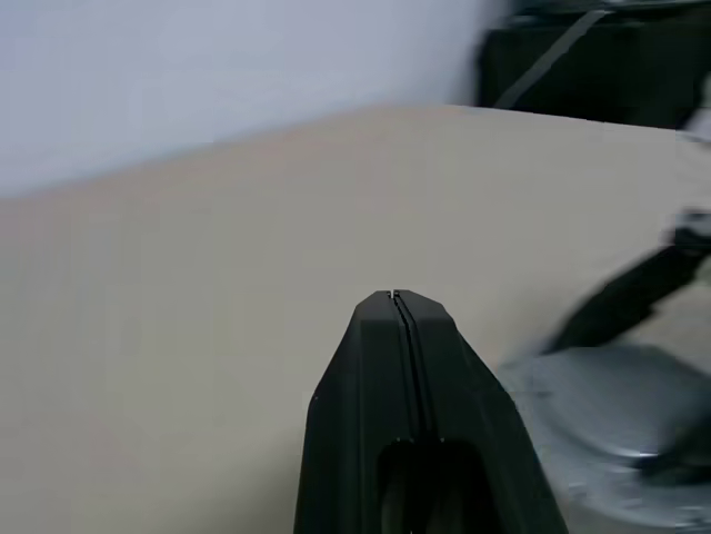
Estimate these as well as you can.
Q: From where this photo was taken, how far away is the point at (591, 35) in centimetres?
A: 85.6
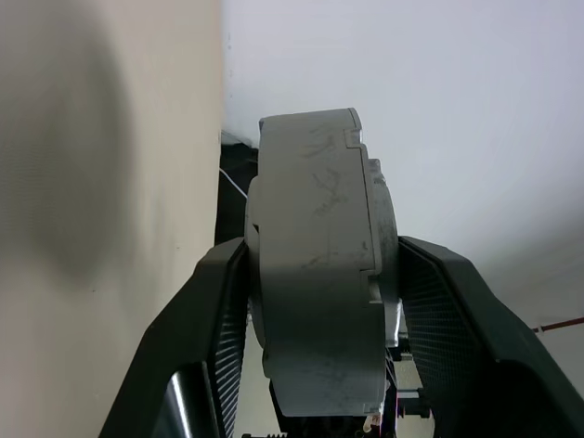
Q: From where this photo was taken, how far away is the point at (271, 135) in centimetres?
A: 11.1
